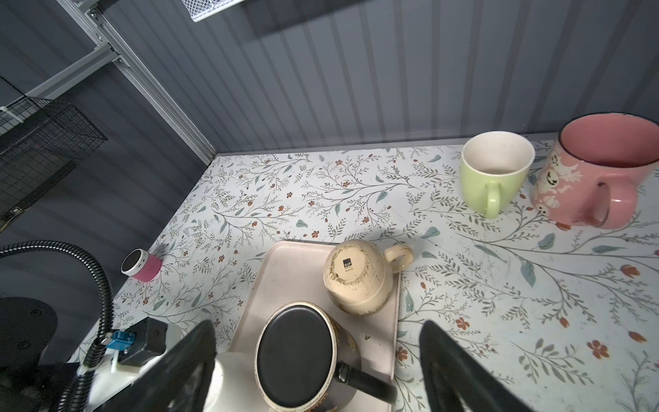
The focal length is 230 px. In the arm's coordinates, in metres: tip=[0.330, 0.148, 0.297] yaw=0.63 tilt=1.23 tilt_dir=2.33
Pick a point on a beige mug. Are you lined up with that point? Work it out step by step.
Beige mug: pixel (356, 277)
Going straight down, the gripper lands at: (389, 392)
Offset right in the image ≈ -0.017 m
Offset up in the image ≈ 0.109 m
Image right, in the arm's axes = (cos(yaw), sin(yaw)) = (cos(0.63), sin(0.63)) = (0.808, 0.589)
Image up, in the arm's axes = (-sin(yaw), cos(yaw)) = (-0.589, 0.808)
Move = offset right × image right + offset up × image up = -0.017 × (0.808, 0.589) + 0.109 × (-0.589, 0.808) = (-0.078, 0.078) m
Target = tip + move = (0.330, 0.148) + (-0.078, 0.078) = (0.252, 0.226) m
Length of the move = √((-0.078)² + 0.078²) = 0.110 m
Lined up (within 0.02 m)? 0.110 ≥ 0.02, so no
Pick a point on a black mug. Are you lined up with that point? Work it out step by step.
Black mug: pixel (296, 353)
Going straight down, the gripper lands at: (389, 392)
Offset right in the image ≈ -0.088 m
Offset up in the image ≈ 0.030 m
Image right, in the arm's axes = (cos(yaw), sin(yaw)) = (cos(0.63), sin(0.63)) = (0.808, 0.589)
Image up, in the arm's axes = (-sin(yaw), cos(yaw)) = (-0.589, 0.808)
Move = offset right × image right + offset up × image up = -0.088 × (0.808, 0.589) + 0.030 × (-0.589, 0.808) = (-0.089, -0.028) m
Target = tip + move = (0.330, 0.148) + (-0.089, -0.028) = (0.241, 0.120) m
Length of the move = √((-0.089)² + (-0.028)²) = 0.093 m
Lined up (within 0.02 m)? 0.093 ≥ 0.02, so no
